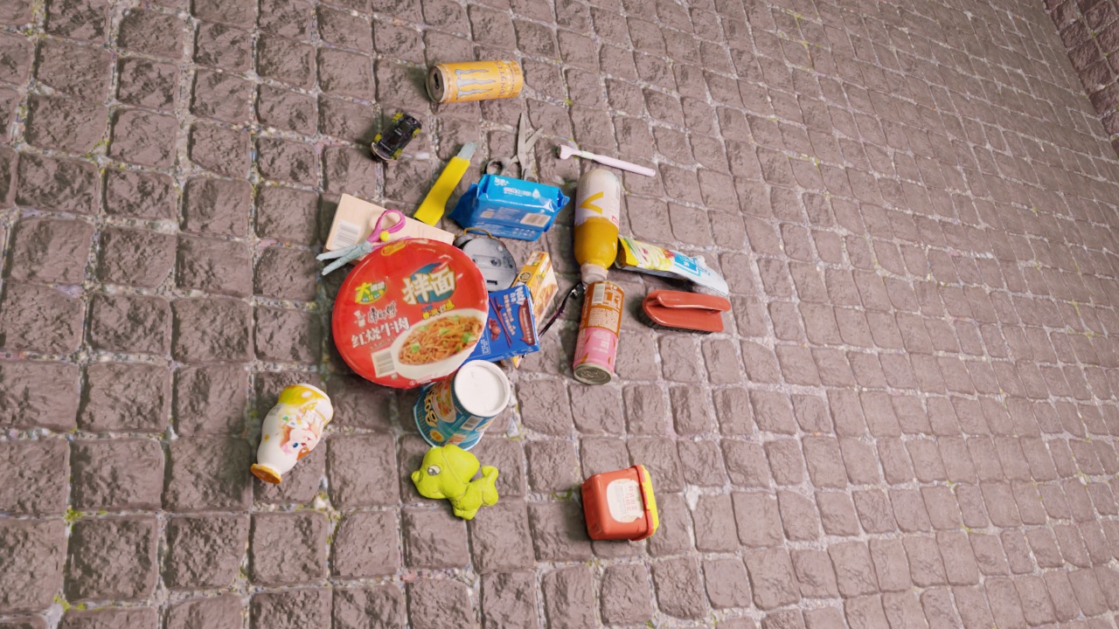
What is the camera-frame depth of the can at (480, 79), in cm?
123.5
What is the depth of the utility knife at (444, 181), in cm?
115.2
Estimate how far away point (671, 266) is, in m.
1.25
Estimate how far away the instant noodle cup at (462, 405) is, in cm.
97.2
